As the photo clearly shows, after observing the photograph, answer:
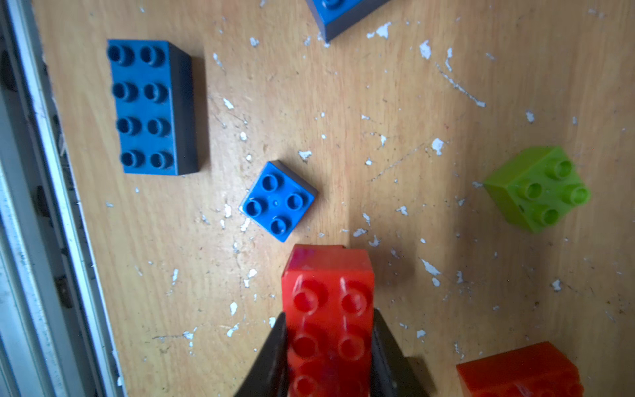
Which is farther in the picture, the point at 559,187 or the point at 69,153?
the point at 69,153

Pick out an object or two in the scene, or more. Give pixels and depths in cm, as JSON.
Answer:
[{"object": "red oblong brick", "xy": [327, 272], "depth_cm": 7.5}]

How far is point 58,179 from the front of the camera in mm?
164

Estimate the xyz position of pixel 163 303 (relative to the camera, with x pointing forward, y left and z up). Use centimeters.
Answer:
(16.0, 11.4, -7.2)

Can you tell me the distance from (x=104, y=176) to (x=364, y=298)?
175mm

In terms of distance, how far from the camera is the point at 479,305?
14.7cm

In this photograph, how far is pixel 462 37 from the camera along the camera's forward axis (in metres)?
0.118

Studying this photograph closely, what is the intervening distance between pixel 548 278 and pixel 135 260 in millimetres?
274

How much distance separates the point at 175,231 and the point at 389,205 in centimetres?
14.1

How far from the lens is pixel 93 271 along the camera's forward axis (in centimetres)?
18.3

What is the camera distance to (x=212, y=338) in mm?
163

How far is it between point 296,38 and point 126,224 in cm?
15.5

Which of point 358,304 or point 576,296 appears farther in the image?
point 576,296

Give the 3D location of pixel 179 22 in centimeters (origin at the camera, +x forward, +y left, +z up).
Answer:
(12.4, 7.9, 9.1)

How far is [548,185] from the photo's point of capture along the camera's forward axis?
11.3cm

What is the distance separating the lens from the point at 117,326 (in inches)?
6.52

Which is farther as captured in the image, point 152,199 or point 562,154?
point 152,199

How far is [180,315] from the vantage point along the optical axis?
161 mm
